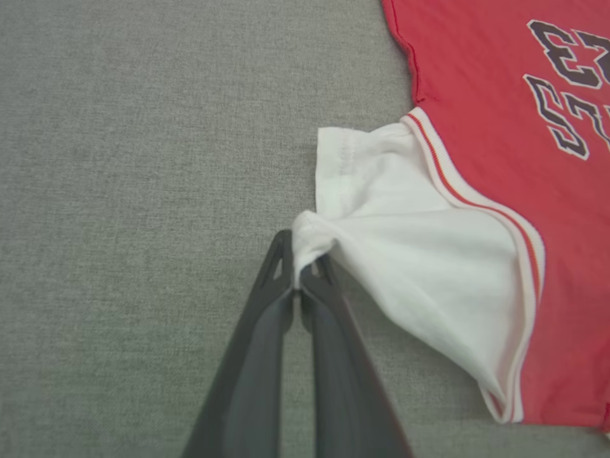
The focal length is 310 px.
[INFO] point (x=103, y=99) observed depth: 140 millimeters
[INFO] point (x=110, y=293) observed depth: 110 millimeters
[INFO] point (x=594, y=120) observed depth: 195 millimeters
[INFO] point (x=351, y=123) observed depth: 161 millimeters
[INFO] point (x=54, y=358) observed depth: 99 millimeters
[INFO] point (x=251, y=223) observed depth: 130 millimeters
